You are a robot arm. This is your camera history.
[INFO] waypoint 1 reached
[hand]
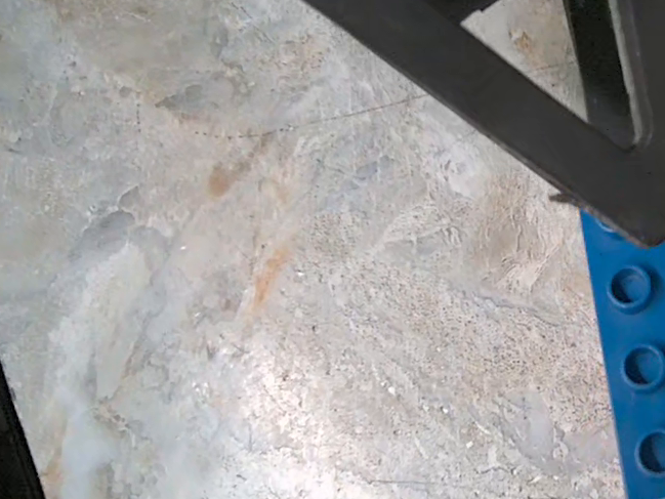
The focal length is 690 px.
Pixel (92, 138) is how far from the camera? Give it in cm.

Approx. 31.3 centimetres

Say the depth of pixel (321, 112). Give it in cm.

Approx. 27.5 centimetres

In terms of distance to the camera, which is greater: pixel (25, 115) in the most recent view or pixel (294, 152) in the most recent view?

Pixel (25, 115) in the most recent view

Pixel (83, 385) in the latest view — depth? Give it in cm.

Approx. 28.4 centimetres

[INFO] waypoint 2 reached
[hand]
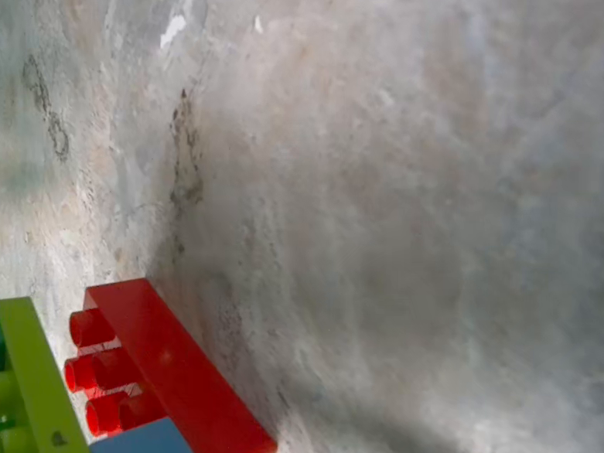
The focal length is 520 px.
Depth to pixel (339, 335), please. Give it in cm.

Approx. 9.0 centimetres

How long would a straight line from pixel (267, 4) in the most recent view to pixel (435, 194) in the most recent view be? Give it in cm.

Approx. 4.4 centimetres

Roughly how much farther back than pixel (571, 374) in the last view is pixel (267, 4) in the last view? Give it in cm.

Approx. 2.8 centimetres

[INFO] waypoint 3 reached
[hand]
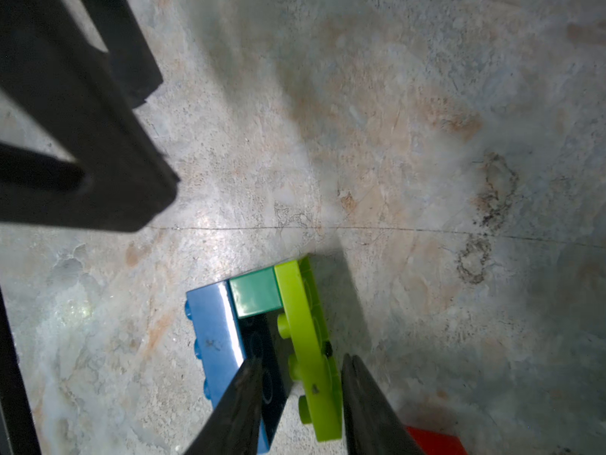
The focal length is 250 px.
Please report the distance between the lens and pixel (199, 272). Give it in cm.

Approx. 13.2 centimetres

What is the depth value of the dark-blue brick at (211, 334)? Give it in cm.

Approx. 10.4 centimetres

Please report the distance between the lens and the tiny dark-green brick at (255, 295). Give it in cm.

Approx. 10.4 centimetres

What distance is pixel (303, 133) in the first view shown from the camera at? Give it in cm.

Approx. 27.6 centimetres

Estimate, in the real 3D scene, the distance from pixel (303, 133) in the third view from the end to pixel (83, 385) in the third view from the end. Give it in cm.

Approx. 11.0 centimetres

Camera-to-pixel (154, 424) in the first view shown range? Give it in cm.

Approx. 26.8 centimetres

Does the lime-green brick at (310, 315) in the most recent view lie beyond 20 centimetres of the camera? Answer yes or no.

No

